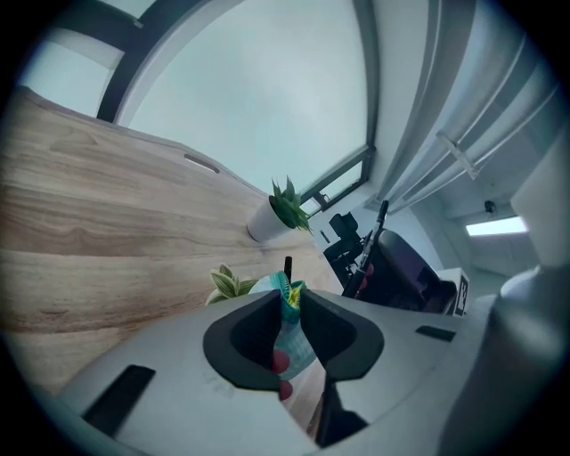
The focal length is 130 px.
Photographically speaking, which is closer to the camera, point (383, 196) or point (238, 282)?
point (238, 282)

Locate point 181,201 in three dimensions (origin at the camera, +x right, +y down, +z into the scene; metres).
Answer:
(-0.203, -0.046, 0.216)

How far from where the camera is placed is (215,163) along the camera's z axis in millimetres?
407

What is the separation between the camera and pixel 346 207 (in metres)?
2.21

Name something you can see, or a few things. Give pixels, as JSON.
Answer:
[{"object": "teal pencil pouch", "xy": [295, 346]}]

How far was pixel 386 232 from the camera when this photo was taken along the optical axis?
0.12 meters

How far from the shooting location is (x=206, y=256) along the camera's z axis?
205 mm

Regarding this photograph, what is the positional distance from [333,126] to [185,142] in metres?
1.01

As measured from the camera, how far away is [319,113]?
72.9cm

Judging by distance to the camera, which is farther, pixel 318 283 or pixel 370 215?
pixel 370 215

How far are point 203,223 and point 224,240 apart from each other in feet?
0.17

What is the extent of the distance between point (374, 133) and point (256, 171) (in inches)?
48.27

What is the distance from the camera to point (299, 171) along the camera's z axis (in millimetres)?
1222

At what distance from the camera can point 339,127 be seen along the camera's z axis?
0.91m

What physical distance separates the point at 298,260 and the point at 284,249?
0.268 ft

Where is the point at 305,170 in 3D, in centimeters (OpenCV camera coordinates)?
(18.2, -54.4, 125.6)

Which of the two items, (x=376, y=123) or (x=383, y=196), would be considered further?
(x=383, y=196)

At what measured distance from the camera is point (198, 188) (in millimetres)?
274
